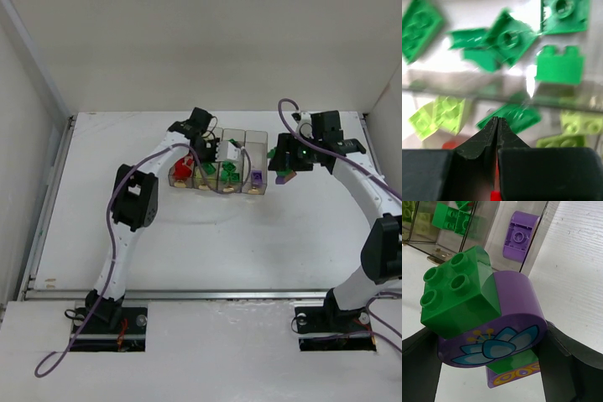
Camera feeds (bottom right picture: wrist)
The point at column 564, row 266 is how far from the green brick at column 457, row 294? 8.4 inches
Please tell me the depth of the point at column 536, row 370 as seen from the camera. 6.2 inches
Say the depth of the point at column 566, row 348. 3.6 inches
